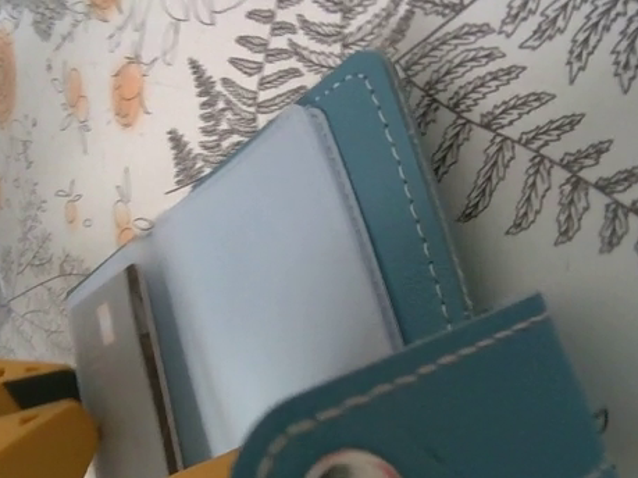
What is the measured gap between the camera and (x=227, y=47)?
0.123 meters

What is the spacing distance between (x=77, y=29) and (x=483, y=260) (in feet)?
0.510

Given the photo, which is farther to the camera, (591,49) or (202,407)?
(202,407)

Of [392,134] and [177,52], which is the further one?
[177,52]

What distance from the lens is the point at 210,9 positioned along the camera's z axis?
0.414ft

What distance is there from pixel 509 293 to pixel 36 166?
0.634 ft

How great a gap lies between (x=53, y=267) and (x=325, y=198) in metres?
0.158

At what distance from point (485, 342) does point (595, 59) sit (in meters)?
0.039

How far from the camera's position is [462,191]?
8.5 cm

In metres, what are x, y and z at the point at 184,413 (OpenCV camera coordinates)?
(-0.032, 0.041, 0.125)

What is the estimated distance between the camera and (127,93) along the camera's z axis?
0.512 feet

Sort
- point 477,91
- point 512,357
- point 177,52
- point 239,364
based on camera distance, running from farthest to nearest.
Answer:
point 177,52 > point 239,364 > point 477,91 > point 512,357

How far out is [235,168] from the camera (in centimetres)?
10.5

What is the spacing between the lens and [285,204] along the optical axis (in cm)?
9.6

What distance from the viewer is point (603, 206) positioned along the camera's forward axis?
0.072m

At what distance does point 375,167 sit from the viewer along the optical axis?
0.083 meters

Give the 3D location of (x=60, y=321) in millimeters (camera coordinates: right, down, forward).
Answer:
(-100, 32, 207)

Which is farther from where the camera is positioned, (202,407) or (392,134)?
(202,407)

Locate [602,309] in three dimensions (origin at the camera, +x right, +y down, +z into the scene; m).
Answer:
(0.037, 0.009, 0.073)

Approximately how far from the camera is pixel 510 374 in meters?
0.062

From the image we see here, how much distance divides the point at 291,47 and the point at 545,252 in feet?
0.206

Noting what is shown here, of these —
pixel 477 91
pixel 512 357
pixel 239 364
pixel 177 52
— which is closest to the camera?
pixel 512 357

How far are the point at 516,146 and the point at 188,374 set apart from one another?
3.35 inches
